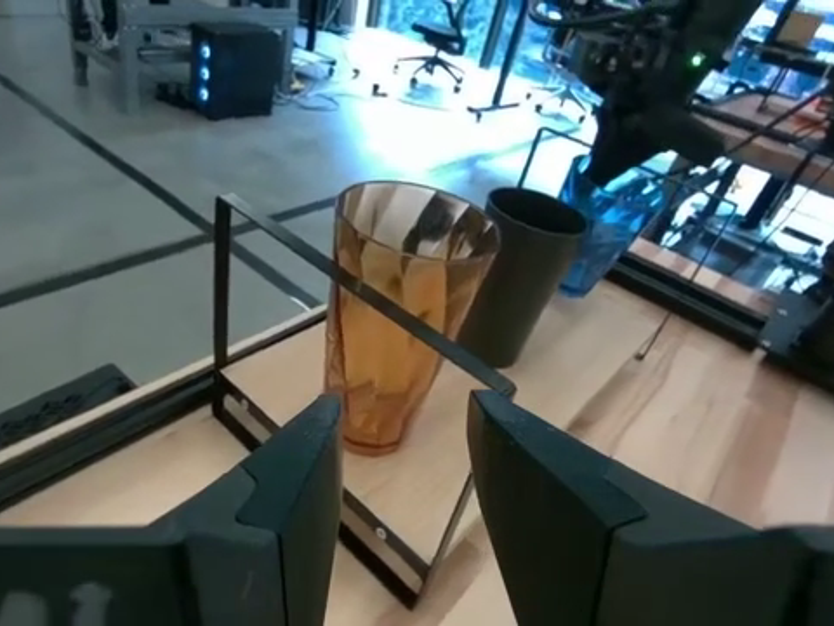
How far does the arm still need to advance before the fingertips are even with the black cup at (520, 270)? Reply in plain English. The forward distance from the fingertips along the tool axis to the black cup at (520, 270) is 298mm.
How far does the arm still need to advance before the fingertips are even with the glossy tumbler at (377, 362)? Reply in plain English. The forward distance from the fingertips along the tool axis to the glossy tumbler at (377, 362) is 189mm.
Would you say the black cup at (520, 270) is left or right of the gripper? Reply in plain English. To grasp the black cup at (520, 270), the jaws have to slide right.
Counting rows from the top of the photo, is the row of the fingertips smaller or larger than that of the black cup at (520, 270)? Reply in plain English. The row number is larger for the fingertips.
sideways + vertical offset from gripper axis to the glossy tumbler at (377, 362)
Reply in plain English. In the gripper's own frame, pointing the fingers straight at the glossy tumbler at (377, 362) calls for a shift of 4mm to the right and 74mm down.
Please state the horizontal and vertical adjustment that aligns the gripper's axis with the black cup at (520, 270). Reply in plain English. In gripper coordinates, pointing the fingers straight at the black cup at (520, 270) calls for a shift of 111mm to the right and 50mm down.
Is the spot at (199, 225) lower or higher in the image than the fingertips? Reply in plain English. The spot at (199, 225) is higher in the image.
